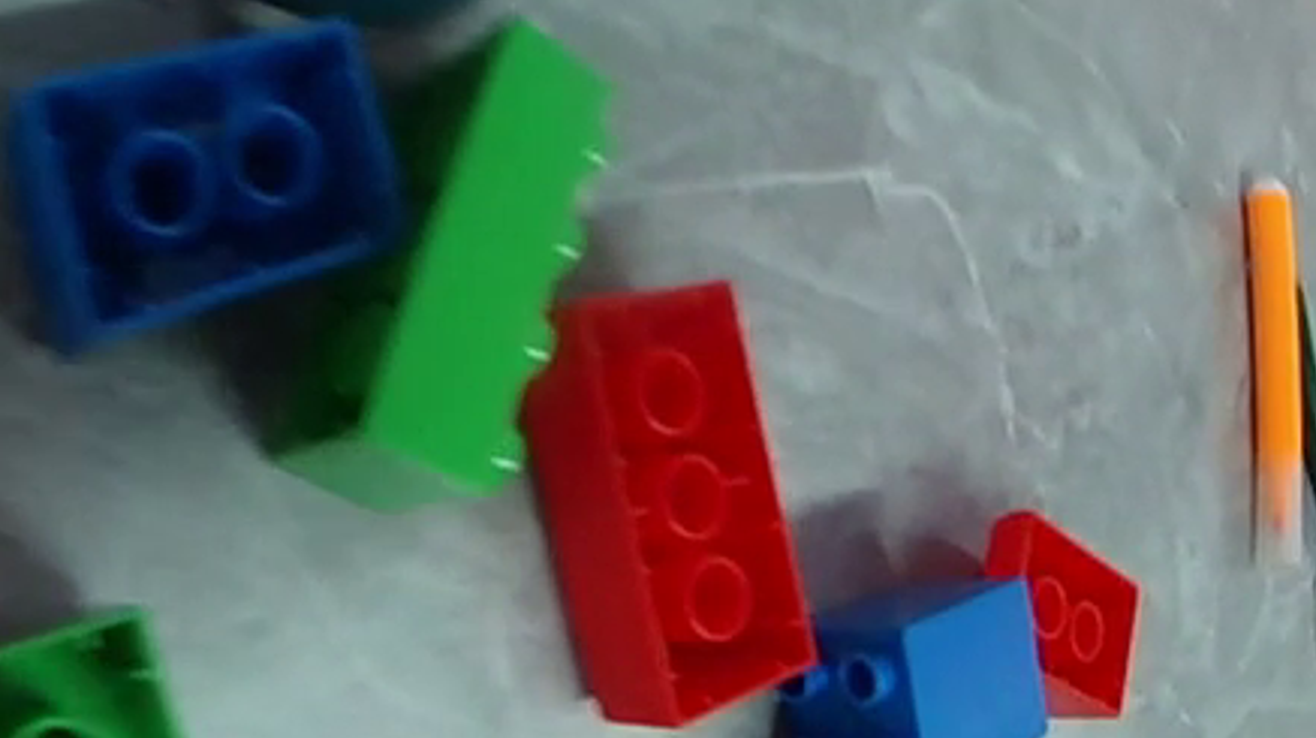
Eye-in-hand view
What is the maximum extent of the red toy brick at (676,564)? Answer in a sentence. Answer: The length of the red toy brick at (676,564) is about 0.064 m.
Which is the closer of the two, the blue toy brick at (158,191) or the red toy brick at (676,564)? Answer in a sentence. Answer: Between the blue toy brick at (158,191) and the red toy brick at (676,564), the one that comes first in depth is the blue toy brick.
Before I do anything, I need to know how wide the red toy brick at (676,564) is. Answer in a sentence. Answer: The width of the red toy brick at (676,564) is 0.036 m.
